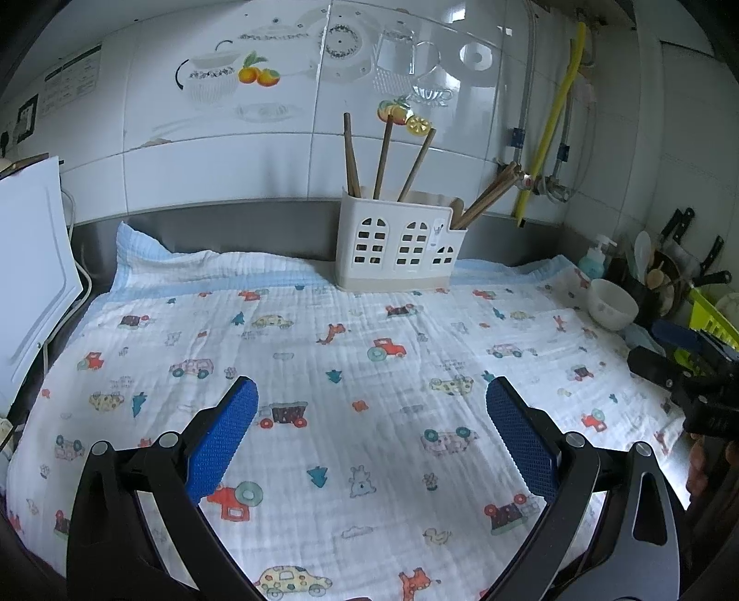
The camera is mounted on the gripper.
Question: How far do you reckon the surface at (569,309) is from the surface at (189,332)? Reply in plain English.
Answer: Straight line: 0.627 m.

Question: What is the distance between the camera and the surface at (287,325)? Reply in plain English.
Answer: It's about 0.333 m away.

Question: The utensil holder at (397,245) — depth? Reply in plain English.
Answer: Somewhere near 0.390 m.

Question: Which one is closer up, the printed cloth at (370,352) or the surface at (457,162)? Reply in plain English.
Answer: The printed cloth at (370,352) is nearer.

